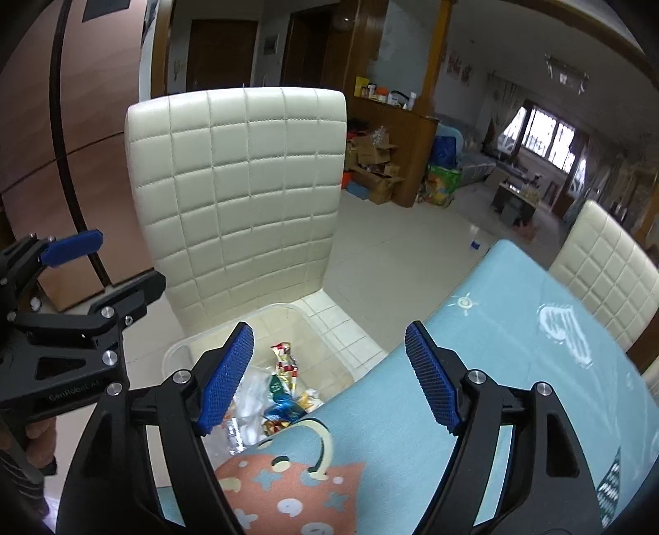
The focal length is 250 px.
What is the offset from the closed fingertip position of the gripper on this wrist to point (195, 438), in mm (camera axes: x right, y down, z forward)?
(-36, 10, -81)

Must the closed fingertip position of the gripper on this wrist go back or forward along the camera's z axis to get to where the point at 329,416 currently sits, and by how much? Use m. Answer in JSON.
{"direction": "forward", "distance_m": 0.054}

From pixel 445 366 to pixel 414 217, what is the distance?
7.061 ft

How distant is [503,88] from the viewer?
11.045 feet

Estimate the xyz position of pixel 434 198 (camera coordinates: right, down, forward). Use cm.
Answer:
(104.1, -64.7, 230.6)

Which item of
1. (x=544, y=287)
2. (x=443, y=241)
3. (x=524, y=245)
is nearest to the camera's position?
(x=544, y=287)

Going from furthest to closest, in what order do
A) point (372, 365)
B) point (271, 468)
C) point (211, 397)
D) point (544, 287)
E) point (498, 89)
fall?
point (498, 89) > point (372, 365) > point (544, 287) > point (271, 468) > point (211, 397)

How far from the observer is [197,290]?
43.3cm

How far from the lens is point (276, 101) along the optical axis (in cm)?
34.5

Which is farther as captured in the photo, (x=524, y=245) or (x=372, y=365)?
(x=524, y=245)

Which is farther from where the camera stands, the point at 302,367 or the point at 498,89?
the point at 498,89

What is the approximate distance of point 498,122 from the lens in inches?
152.20

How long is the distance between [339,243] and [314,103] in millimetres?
1273

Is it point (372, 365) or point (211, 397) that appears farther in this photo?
point (372, 365)

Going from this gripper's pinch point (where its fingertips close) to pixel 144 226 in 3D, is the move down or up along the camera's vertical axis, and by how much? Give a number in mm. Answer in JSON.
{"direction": "up", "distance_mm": 92}

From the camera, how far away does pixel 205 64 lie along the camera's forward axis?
238.4 cm

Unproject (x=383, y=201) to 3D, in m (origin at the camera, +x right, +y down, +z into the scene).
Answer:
(0.478, -0.548, 2.162)

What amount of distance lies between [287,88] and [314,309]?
509 mm

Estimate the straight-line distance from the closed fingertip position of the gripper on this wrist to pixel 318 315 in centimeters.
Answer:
51.7

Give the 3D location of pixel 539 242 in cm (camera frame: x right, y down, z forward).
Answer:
(258.0, -26.3, 231.8)

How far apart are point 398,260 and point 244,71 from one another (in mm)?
3554

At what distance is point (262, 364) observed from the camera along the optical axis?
0.499 m

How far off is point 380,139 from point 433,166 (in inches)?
25.49

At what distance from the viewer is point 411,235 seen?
72.93 inches

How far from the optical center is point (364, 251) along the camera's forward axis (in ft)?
5.298

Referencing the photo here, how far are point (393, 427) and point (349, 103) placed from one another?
256.4cm

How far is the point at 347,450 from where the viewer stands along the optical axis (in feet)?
0.518
